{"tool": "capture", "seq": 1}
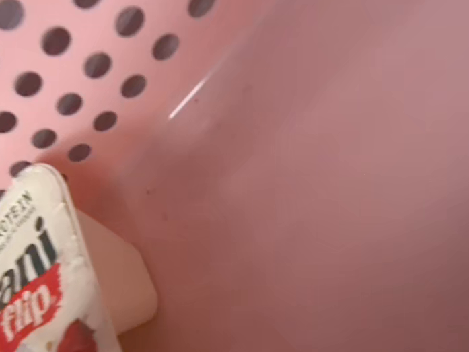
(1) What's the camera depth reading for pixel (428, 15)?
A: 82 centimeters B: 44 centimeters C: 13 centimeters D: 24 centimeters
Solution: C
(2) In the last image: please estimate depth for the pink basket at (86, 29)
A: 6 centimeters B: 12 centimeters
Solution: B
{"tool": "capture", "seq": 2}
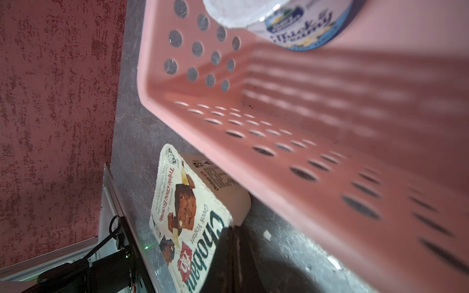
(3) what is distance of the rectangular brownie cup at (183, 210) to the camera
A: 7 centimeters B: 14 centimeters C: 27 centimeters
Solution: B
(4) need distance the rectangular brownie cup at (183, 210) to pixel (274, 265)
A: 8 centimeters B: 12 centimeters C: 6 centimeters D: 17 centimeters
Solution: A
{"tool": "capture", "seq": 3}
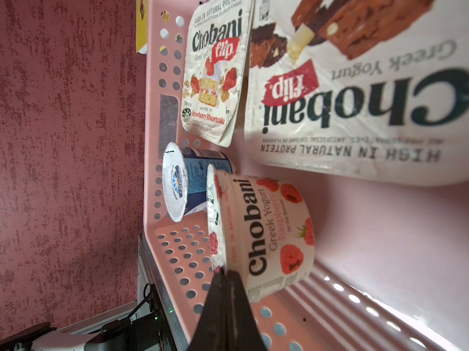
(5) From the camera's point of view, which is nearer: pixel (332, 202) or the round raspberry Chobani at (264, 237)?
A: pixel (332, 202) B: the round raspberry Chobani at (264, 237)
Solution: B
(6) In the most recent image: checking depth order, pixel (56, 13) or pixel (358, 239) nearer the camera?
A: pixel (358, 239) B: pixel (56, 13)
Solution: A
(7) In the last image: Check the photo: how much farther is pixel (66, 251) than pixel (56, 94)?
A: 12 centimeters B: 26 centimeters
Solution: A
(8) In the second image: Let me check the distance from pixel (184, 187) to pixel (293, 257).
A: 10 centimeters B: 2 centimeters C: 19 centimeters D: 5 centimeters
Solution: A
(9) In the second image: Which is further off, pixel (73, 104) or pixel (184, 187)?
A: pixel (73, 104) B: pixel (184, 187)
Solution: A
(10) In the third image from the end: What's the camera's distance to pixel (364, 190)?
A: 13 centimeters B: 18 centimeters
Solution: A
